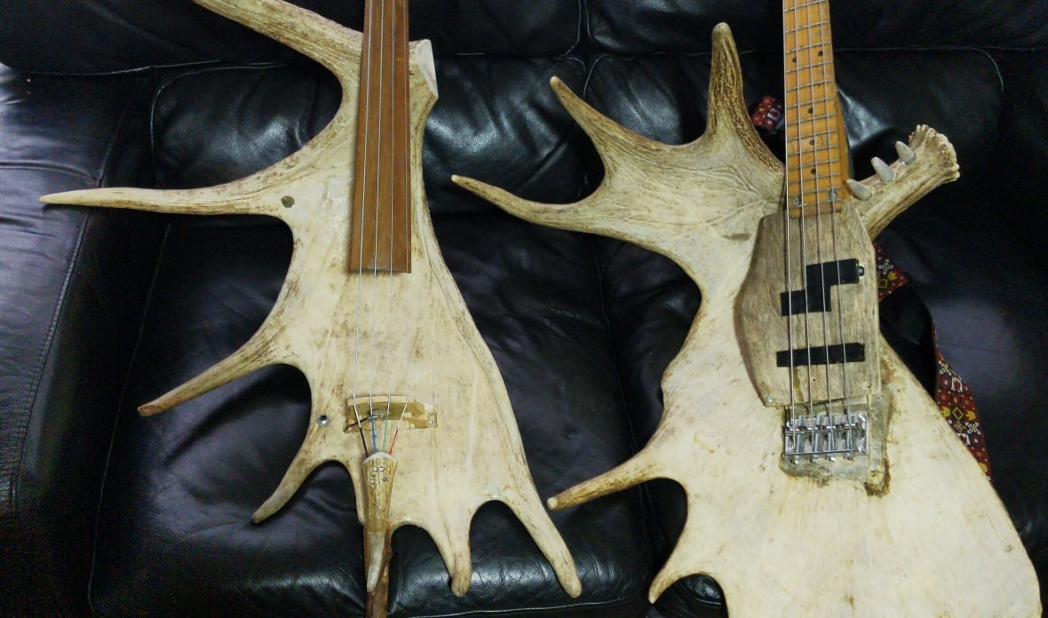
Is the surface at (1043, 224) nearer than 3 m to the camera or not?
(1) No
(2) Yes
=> 2
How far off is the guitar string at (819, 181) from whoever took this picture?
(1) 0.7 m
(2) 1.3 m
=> 2
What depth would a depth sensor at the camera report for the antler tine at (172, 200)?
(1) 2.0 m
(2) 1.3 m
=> 2
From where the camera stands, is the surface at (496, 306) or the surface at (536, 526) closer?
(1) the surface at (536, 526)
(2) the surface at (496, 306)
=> 1
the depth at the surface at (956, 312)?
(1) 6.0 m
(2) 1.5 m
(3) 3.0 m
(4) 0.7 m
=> 2
